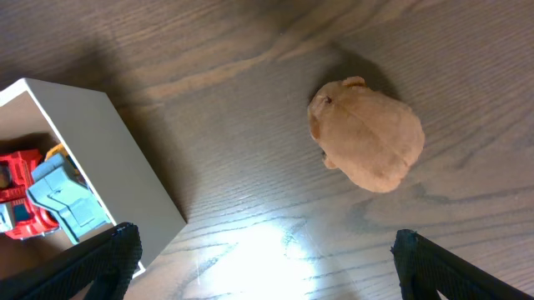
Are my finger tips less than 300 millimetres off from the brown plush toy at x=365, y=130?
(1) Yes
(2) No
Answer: (1) Yes
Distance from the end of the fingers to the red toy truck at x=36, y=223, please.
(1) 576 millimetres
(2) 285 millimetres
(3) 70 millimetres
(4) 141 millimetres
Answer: (2) 285 millimetres
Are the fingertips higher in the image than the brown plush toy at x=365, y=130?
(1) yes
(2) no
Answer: (2) no
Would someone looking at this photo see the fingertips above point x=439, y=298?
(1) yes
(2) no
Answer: (1) yes
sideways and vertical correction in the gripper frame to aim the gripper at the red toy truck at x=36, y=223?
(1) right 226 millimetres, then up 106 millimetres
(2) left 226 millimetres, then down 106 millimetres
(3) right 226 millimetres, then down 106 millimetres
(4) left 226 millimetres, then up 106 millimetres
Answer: (2) left 226 millimetres, then down 106 millimetres
